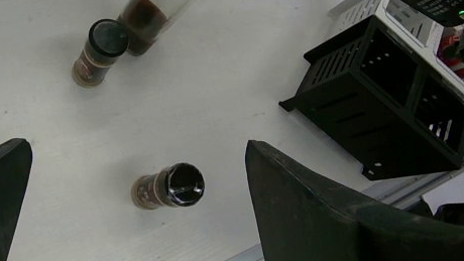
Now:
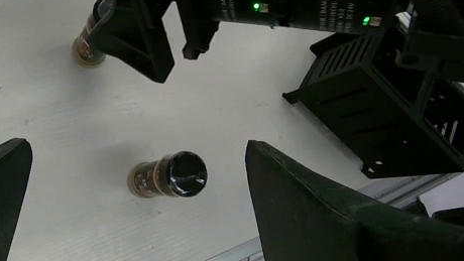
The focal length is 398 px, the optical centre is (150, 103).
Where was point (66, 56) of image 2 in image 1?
[67, 79]
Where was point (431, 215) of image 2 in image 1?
[434, 214]
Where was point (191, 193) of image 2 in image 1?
[189, 203]
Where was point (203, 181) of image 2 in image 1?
[200, 191]
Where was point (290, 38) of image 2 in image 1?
[284, 49]
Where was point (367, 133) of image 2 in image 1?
[363, 136]
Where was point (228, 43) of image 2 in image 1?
[226, 56]
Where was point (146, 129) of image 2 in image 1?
[147, 143]
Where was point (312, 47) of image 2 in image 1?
[305, 56]
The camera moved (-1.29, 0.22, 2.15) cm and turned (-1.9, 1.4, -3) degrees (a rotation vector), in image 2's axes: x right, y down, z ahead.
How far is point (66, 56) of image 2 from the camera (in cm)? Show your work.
Match in image 1: (67, 79)
Lens distortion: small
Without the rotation = (67, 79) rotated by (1.9, -1.4, 3) degrees = (58, 61)
Disparity in x = 58 − 66 = -8 px, too small to triangulate
Depth ≈ 44.6 cm
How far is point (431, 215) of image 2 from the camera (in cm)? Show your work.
Match in image 1: (434, 214)
Lens distortion: too large to triangulate
Depth ≈ 60.5 cm
